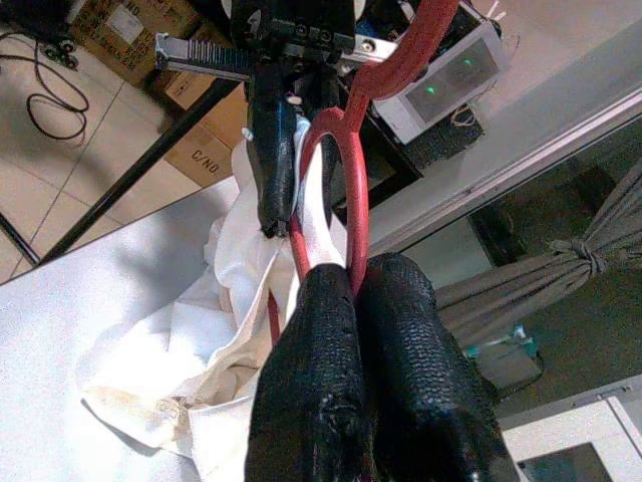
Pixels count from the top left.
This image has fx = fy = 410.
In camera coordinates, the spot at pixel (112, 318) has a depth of 9.8 inches.
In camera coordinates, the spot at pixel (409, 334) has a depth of 2.5 inches.
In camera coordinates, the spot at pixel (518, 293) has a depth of 46.9 inches.
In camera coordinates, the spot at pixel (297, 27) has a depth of 6.8 inches.
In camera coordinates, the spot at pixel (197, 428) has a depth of 9.6 inches.
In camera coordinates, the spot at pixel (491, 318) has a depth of 47.9 inches.
